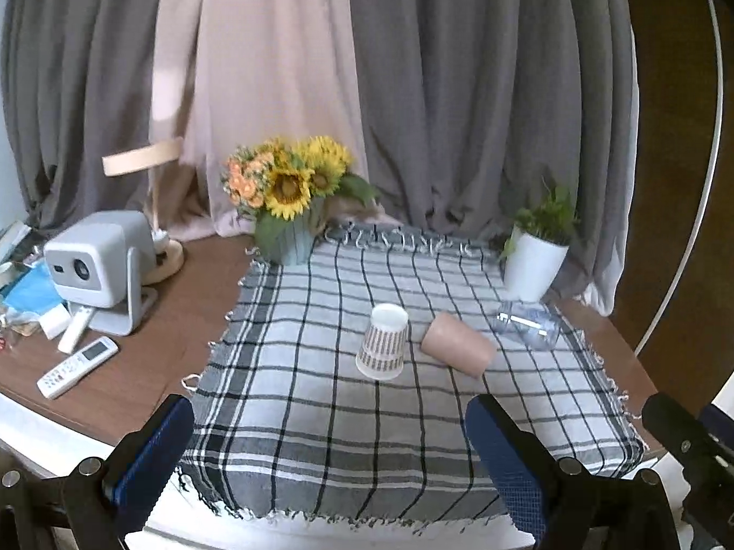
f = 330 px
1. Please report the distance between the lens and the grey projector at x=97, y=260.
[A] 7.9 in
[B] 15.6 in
B
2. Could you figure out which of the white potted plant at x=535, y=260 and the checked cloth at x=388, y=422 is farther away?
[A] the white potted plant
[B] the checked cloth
A
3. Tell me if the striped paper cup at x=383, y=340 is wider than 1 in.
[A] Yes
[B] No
A
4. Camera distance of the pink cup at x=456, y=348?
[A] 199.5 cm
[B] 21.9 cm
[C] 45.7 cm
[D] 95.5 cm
C
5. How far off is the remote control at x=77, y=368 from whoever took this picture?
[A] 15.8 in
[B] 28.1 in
A
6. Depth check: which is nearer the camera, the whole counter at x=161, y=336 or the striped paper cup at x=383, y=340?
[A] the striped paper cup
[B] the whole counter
A
